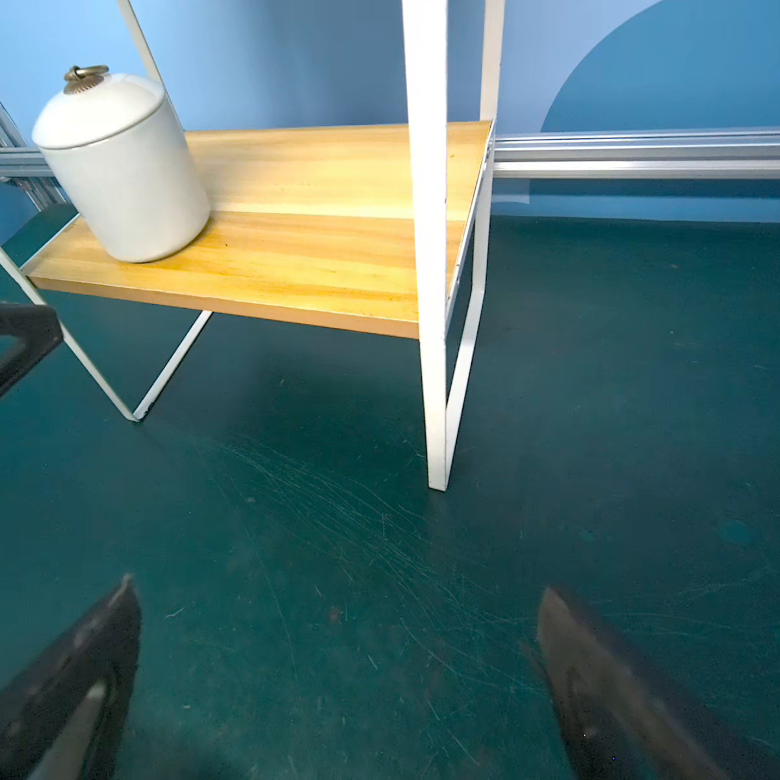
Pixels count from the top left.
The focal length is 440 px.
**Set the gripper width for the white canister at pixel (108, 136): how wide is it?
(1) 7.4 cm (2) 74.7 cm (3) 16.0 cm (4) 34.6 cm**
1

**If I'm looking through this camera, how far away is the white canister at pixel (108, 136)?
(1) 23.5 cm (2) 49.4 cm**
1

